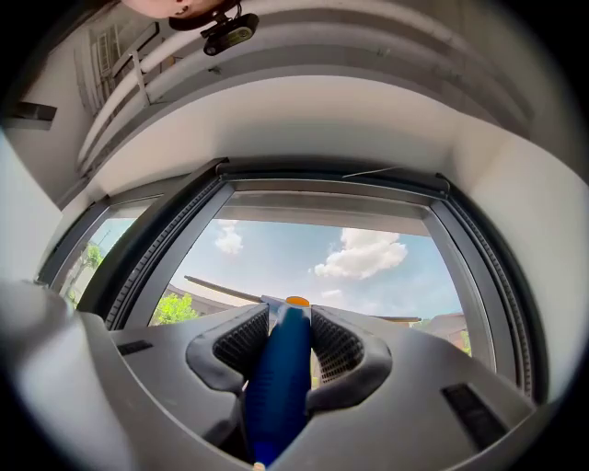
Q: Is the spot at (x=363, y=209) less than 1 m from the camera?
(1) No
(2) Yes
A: (2)
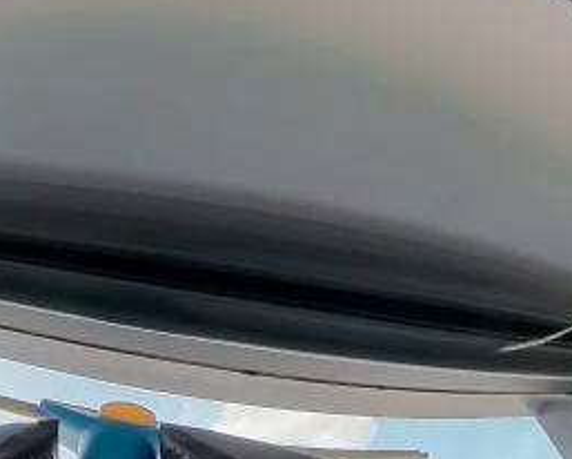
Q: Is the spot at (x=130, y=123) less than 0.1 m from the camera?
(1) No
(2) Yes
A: (1)
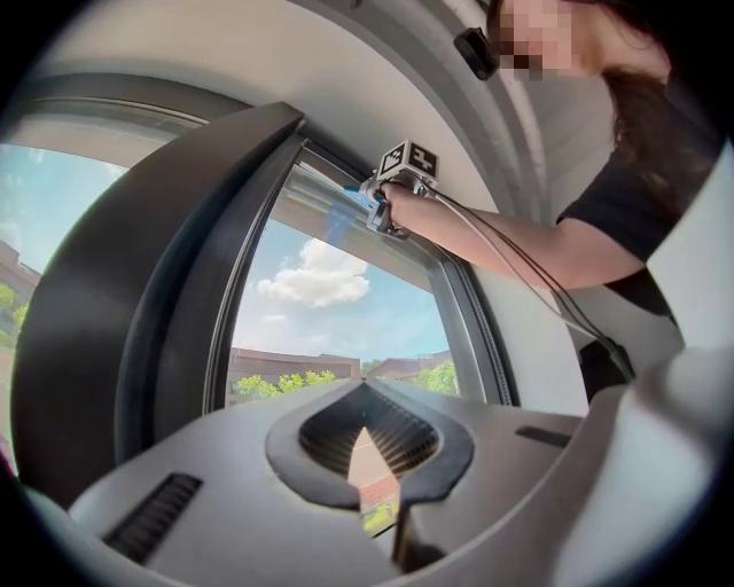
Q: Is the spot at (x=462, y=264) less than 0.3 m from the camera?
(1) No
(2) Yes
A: (1)
